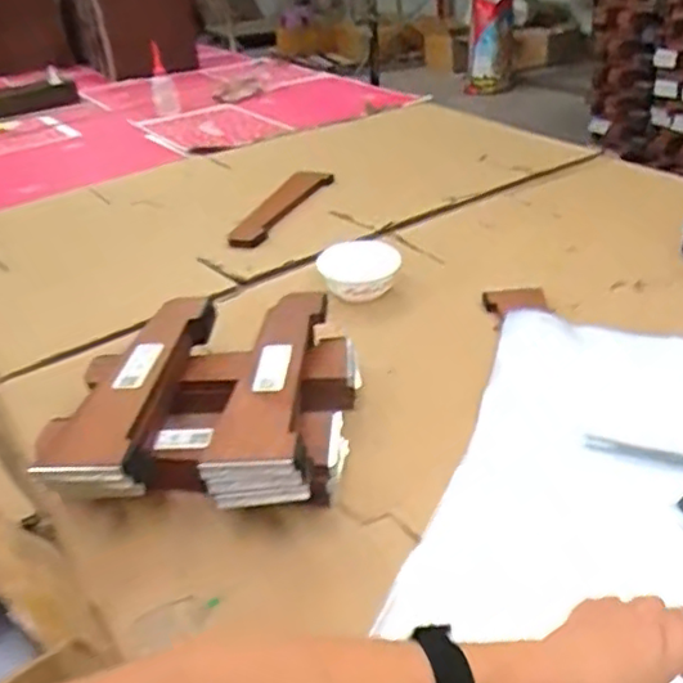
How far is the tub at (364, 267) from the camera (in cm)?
105.6
